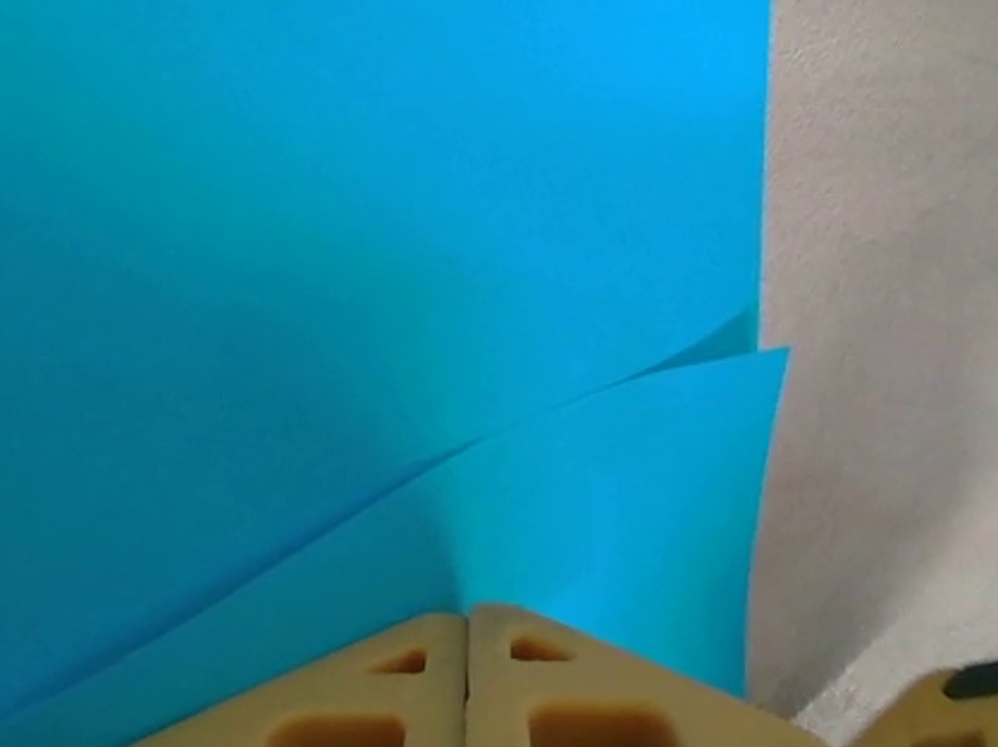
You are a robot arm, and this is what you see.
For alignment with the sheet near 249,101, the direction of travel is left.
